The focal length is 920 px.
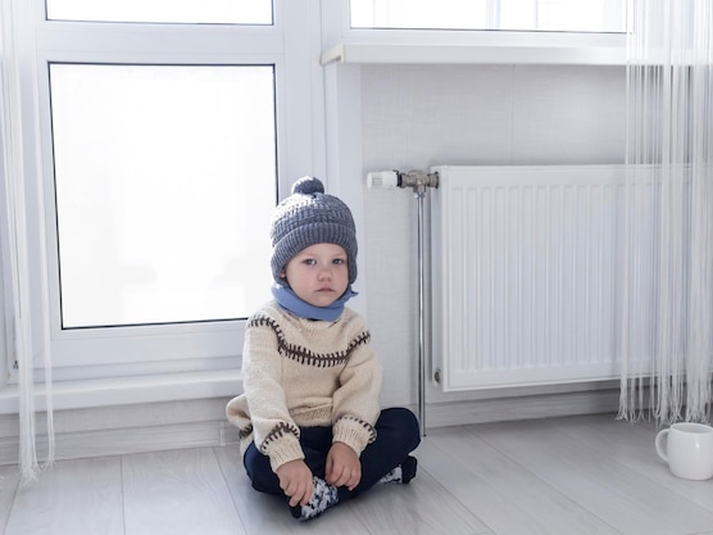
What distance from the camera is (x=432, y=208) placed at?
2148 mm

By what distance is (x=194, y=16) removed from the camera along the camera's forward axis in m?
2.11

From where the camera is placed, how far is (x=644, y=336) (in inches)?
86.9

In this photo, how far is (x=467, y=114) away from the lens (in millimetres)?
2202

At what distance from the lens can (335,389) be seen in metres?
1.88

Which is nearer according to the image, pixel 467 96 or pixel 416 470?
pixel 416 470

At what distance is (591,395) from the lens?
236 cm

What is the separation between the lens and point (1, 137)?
1.88m

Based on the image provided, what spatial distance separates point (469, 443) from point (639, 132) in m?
0.82

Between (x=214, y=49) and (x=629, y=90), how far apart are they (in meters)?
0.96

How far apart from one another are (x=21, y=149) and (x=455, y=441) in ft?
3.73

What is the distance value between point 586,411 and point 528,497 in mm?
682

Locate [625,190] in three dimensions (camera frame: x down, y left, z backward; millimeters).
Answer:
(-179, -626, -2156)

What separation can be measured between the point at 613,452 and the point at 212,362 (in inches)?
36.7

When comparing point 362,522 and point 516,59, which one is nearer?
point 362,522

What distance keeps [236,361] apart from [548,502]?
0.83 metres

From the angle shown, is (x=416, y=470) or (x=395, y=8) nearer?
(x=416, y=470)

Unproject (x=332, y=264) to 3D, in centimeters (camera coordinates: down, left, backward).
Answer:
(-1, 5, -183)

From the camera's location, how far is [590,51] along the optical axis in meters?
2.13

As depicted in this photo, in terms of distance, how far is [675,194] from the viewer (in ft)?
7.05

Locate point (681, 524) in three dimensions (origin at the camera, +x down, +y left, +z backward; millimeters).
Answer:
(440, -558, -1591)
